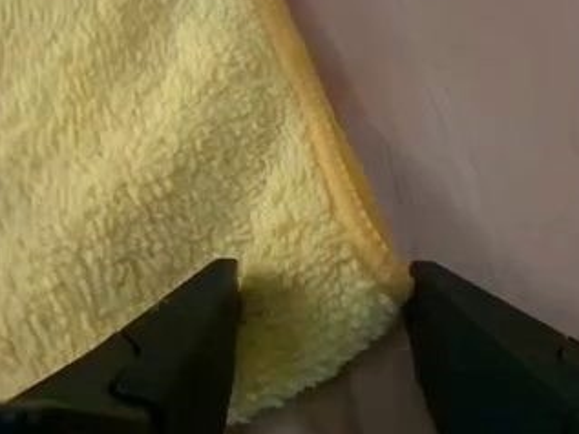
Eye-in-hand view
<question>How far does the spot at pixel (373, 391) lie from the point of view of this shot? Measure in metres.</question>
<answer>0.110 m</answer>
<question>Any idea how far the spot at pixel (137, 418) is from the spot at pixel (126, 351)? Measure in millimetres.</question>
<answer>19 mm</answer>
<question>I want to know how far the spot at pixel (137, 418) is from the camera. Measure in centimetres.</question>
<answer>5.1 cm</answer>
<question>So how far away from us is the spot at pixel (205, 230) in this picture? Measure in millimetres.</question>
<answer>121 mm</answer>
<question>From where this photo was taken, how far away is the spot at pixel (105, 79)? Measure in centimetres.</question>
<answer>13.5 cm</answer>
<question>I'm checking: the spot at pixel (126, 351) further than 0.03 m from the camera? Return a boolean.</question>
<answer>True</answer>
